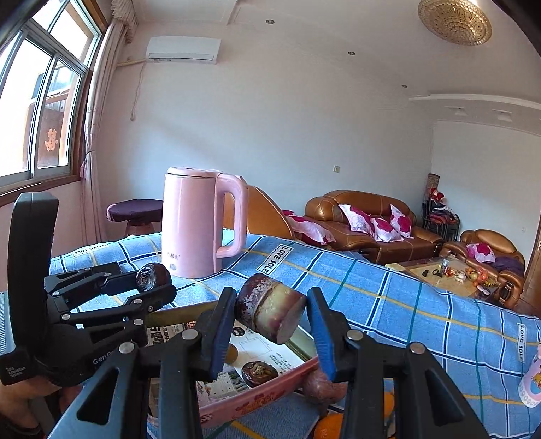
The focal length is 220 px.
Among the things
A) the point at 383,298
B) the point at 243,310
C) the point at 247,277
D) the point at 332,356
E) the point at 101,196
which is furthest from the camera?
the point at 101,196

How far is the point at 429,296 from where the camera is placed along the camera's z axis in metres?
0.32

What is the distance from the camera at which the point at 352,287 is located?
0.38m

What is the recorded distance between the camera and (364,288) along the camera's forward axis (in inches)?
14.64

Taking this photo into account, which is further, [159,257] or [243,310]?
[159,257]

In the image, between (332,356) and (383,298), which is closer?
(332,356)

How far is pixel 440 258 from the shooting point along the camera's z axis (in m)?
2.27

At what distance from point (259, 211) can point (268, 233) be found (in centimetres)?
16.9

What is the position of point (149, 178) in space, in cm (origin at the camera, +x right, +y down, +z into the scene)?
(-126.4, -45.3, 199.7)

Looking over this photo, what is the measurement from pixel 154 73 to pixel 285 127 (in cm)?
165.6

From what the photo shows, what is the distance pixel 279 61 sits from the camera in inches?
84.47

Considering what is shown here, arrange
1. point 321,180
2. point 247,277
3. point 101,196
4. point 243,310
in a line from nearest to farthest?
point 243,310 < point 247,277 < point 101,196 < point 321,180

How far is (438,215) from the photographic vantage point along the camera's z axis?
9.523ft

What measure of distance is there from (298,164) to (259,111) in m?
0.79

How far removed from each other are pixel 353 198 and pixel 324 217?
1.942 feet

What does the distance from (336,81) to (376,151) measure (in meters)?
1.21

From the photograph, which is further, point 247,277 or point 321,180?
point 321,180

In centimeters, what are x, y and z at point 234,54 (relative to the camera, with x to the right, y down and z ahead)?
(-40.4, -192.6, 195.4)

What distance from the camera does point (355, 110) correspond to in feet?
8.69

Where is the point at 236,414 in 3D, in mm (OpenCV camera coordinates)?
(-32, 184, 143)

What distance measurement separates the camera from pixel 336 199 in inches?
101.01

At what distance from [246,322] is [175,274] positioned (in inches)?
14.08

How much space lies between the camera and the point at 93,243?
154.4cm
